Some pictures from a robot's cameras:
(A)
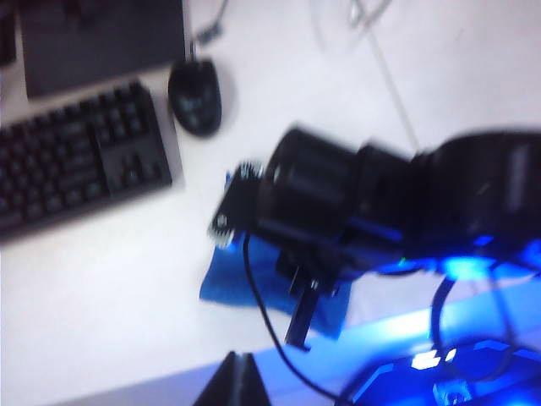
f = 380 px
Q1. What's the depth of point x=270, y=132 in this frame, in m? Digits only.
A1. 0.460

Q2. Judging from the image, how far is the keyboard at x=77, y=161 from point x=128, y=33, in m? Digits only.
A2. 0.199

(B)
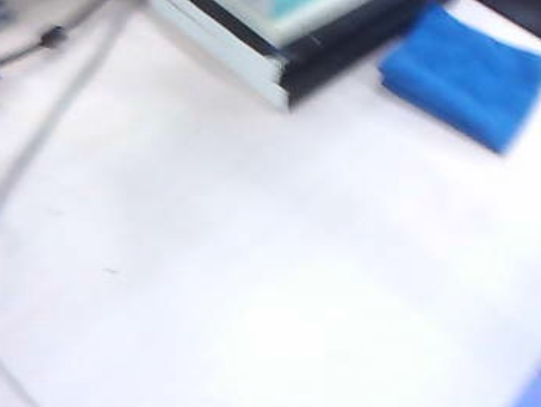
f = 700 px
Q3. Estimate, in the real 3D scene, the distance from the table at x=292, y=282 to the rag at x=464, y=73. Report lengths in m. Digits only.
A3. 0.313

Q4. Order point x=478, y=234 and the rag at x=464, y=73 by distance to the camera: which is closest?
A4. point x=478, y=234

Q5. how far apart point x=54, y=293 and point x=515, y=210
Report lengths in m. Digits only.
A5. 0.399

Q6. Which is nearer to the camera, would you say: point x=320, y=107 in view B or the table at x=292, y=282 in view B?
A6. table at x=292, y=282 in view B

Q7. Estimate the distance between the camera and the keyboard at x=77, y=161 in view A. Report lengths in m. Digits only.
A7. 0.444

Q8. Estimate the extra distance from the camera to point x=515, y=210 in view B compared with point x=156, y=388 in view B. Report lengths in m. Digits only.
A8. 0.118

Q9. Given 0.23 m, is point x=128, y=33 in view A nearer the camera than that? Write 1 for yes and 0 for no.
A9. 0

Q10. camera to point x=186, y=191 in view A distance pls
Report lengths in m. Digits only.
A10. 0.453

